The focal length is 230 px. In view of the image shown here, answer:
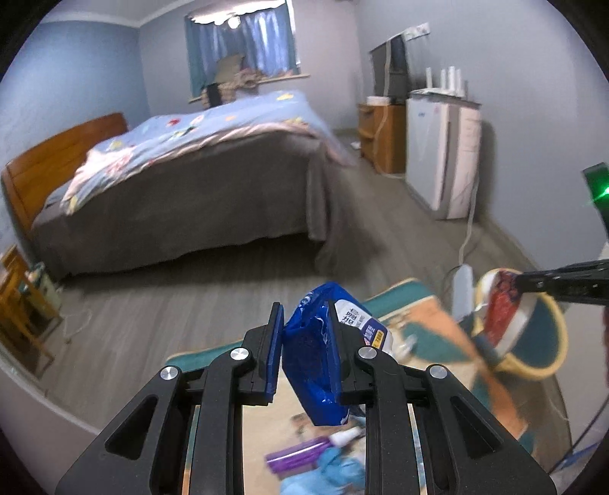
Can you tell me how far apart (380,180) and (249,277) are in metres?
1.081

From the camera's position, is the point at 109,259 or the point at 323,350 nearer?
the point at 323,350

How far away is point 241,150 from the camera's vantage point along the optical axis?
64.5 centimetres

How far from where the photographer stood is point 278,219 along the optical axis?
741 mm

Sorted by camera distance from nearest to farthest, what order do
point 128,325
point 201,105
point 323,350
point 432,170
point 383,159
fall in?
point 323,350 → point 128,325 → point 432,170 → point 383,159 → point 201,105

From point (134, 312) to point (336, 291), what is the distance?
956mm

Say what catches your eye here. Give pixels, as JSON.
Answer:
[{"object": "bin", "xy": [533, 343]}, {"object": "wet wipes pack", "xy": [327, 350]}]

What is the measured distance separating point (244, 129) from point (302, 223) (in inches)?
13.79

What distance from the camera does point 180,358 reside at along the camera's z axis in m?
0.347

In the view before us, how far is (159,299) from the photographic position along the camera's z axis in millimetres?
801

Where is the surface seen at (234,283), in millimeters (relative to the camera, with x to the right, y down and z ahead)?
(-262, 116, 839)

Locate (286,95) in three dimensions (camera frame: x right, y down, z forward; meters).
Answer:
(-0.143, -1.183, 1.484)

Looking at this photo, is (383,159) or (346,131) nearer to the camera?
(383,159)

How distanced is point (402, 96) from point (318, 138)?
987mm

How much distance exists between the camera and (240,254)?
973mm

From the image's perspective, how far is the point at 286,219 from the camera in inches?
29.08

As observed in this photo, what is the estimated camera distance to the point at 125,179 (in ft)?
2.197

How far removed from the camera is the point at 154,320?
72.0 cm
